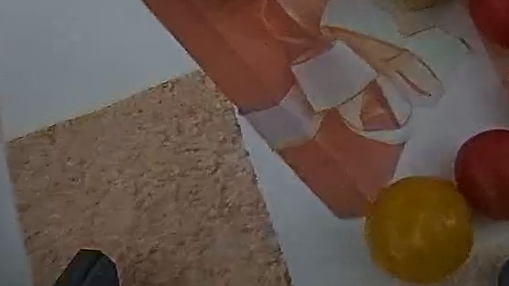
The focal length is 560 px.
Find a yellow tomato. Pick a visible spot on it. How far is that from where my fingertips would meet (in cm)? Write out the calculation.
Where the fingertips would meet: at (303, 251), depth ≈ 13.1 cm
Yellow tomato: at (417, 224), depth ≈ 10.7 cm
Forward = object depth − fingertip depth = 10.7 − 13.1 = -2.4 cm
Right of the fingertips ≈ 2.3 cm
Down from the fingertips ≈ -1.1 cm
Straight-line distance = √(forward² + right² + down²) = √((-2.4)² + 2.3² + (-1.1)²) = 3.5 cm
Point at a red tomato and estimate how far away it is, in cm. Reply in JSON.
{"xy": [503, 172], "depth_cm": 11.1}
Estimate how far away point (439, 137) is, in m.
0.129
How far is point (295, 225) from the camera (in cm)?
12.5
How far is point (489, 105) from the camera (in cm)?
13.0
